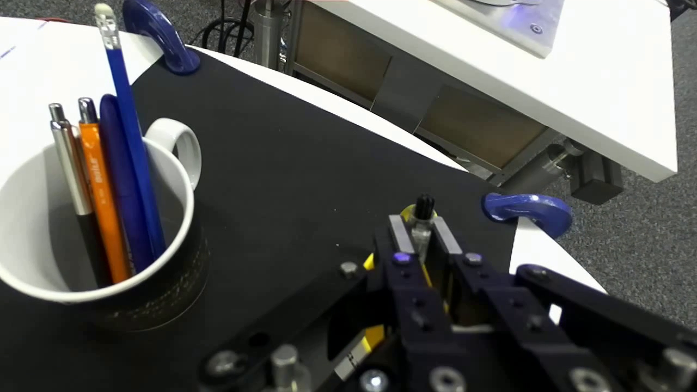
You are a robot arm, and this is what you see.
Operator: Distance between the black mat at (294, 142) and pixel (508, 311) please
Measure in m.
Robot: About 0.27 m.
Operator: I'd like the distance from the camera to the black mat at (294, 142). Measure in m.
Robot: About 0.34 m.
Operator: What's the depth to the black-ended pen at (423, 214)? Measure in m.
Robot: About 0.16 m.
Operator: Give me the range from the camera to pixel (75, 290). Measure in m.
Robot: About 0.22 m.
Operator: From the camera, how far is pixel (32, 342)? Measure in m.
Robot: About 0.23 m.
